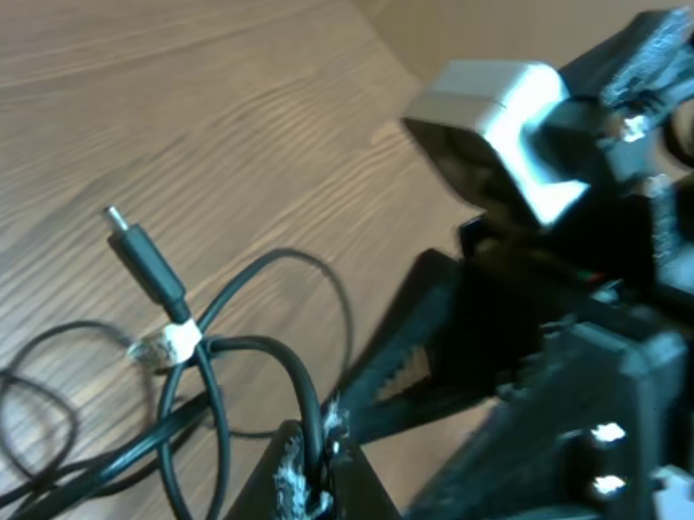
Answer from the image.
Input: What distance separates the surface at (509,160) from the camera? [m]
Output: 0.129
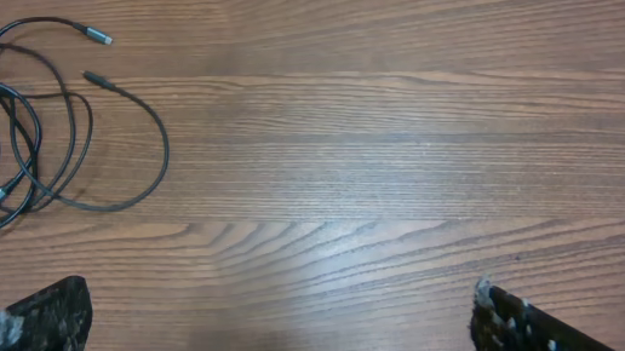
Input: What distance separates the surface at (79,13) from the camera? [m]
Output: 0.437
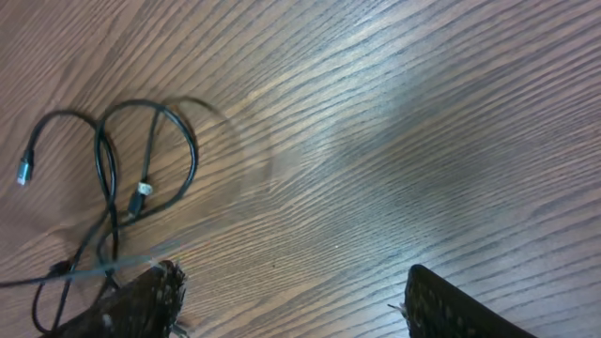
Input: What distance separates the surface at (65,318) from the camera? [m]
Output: 0.387
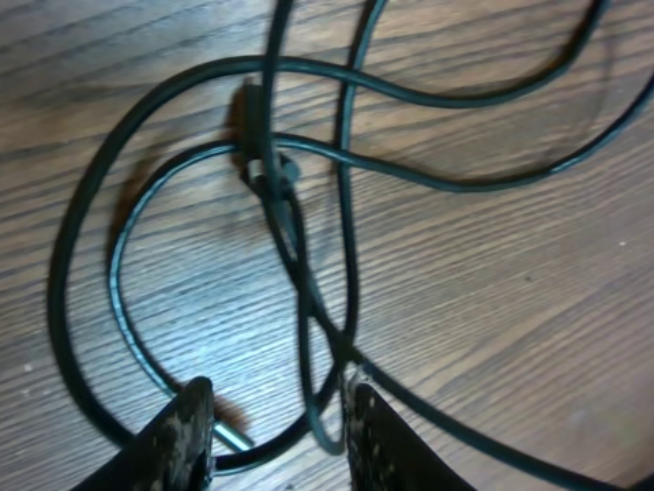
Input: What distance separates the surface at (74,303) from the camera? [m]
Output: 0.148
